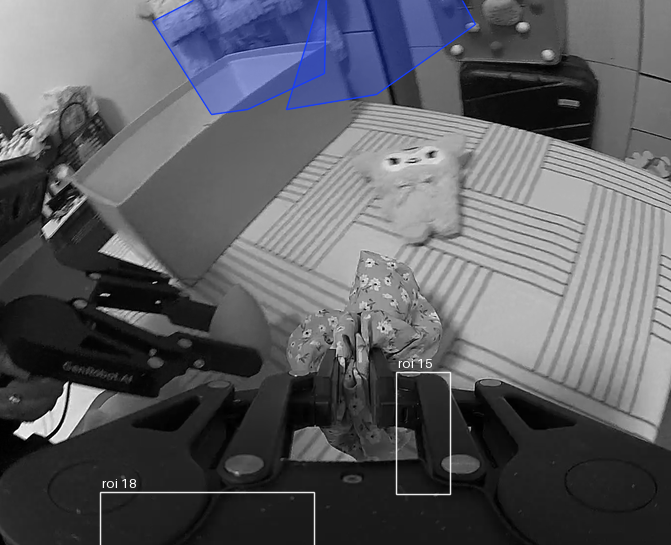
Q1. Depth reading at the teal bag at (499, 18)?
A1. Its depth is about 58.9 cm.

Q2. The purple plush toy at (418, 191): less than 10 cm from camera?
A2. No

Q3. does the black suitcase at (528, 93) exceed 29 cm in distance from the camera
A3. Yes

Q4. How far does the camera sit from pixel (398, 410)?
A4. About 8.9 cm.

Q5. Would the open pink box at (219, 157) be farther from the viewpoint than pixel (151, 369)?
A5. Yes

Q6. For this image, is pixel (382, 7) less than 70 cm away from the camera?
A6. No

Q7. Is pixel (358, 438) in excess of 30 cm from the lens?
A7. No

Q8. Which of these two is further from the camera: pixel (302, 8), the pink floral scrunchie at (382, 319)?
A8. The farther one is pixel (302, 8).

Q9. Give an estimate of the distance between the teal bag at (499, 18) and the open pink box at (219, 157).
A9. It's about 69.7 cm.

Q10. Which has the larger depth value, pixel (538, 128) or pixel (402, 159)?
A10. Pixel (538, 128), it's more distant.

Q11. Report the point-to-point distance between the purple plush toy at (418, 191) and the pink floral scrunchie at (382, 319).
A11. I'd say 15.1 cm.

